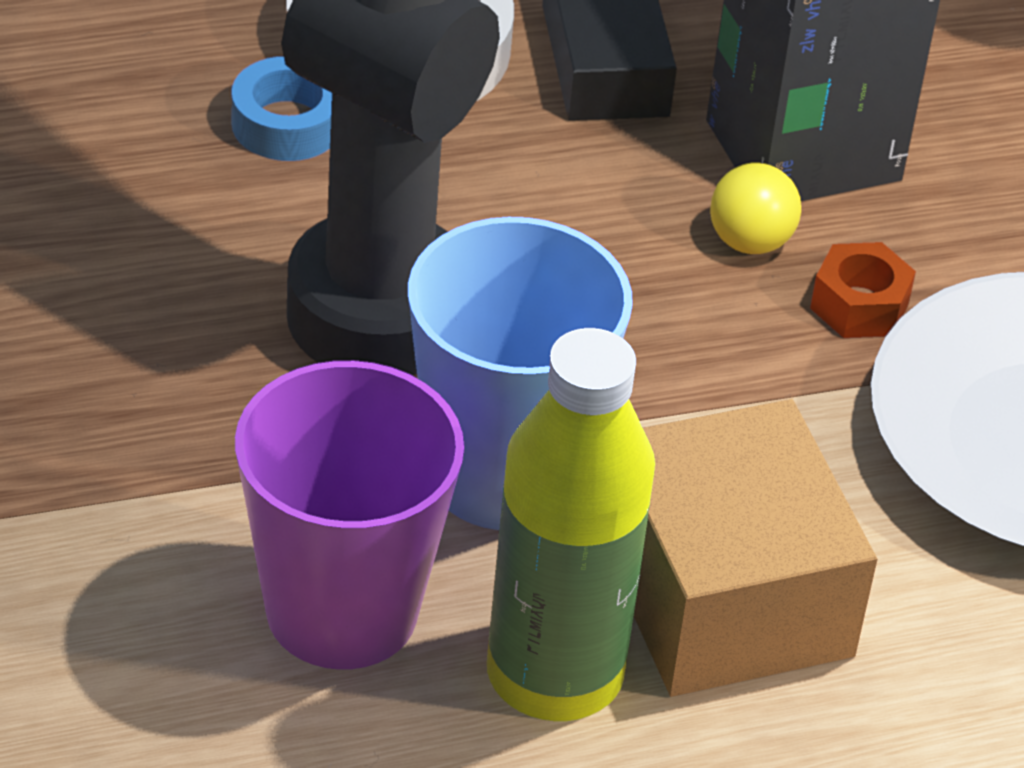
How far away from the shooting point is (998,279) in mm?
1372

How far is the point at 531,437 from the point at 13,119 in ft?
1.334

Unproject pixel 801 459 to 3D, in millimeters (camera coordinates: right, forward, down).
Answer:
(113, 1240, 30)

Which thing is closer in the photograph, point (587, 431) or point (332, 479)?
point (587, 431)

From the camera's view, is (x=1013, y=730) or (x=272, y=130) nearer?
(x=1013, y=730)

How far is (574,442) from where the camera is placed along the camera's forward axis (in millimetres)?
1122

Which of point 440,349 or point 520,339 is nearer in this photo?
point 440,349

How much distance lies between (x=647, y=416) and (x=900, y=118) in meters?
0.196

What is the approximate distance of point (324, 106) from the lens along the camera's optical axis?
142.9cm

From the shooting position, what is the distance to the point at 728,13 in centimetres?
141.5

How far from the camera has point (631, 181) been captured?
1.436 meters

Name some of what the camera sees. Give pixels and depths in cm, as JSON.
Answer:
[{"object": "box", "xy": [611, 58], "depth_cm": 144.8}, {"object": "bottle", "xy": [571, 535], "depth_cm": 114.1}]

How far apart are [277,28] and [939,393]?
14.59 inches

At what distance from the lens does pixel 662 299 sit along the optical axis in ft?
4.539

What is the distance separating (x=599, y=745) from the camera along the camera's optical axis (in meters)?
1.210

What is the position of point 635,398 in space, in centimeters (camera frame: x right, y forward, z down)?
(5.2, 134.0, 0.6)

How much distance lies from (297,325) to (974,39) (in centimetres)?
39.1

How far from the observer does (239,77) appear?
143.9 centimetres
